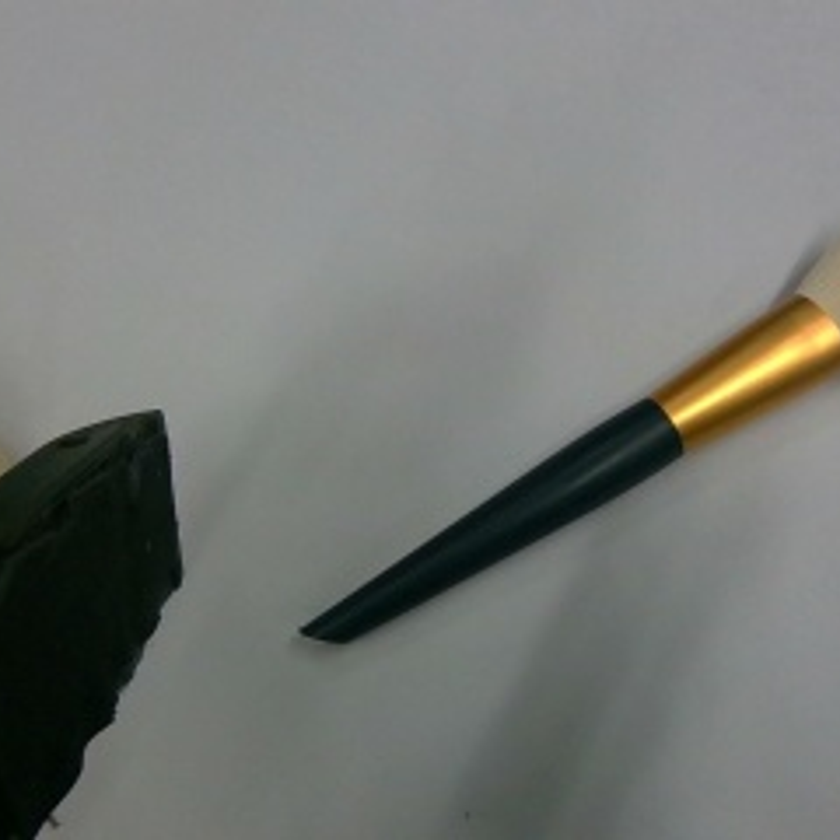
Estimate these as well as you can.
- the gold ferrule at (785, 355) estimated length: 4.5 cm.
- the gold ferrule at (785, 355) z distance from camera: 17.8 cm.
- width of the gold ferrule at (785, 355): 1.8 cm.
